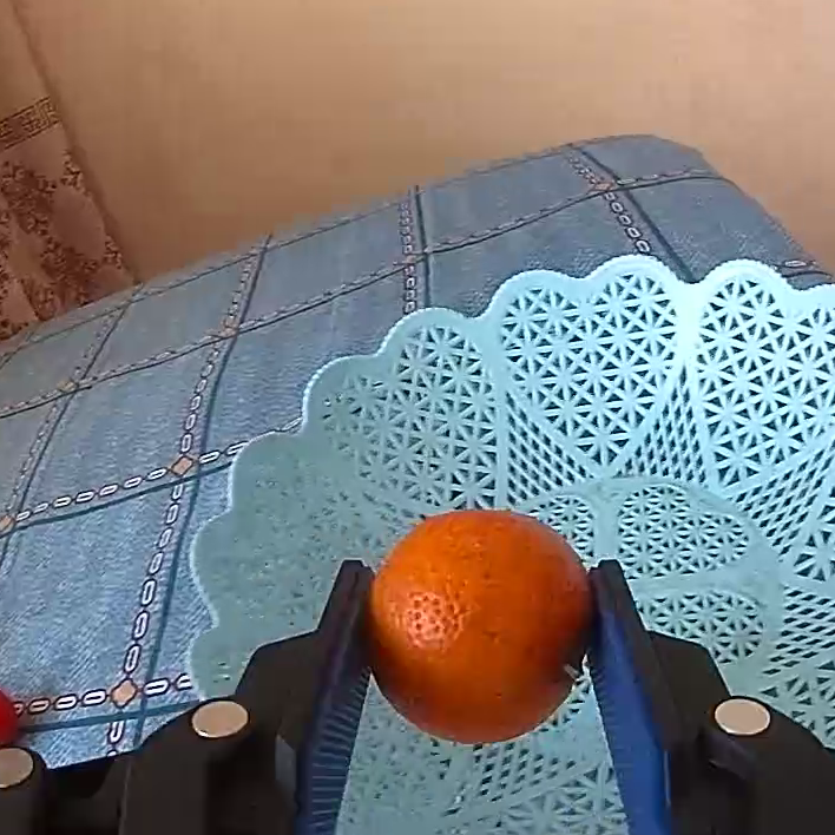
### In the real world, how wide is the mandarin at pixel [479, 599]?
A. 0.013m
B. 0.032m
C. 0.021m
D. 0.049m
B

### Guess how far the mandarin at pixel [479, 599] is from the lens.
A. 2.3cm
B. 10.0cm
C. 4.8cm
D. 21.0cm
B

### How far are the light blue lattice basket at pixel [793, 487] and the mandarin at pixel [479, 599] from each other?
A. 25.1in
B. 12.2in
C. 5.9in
C

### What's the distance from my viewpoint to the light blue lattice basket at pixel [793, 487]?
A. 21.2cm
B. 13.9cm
A

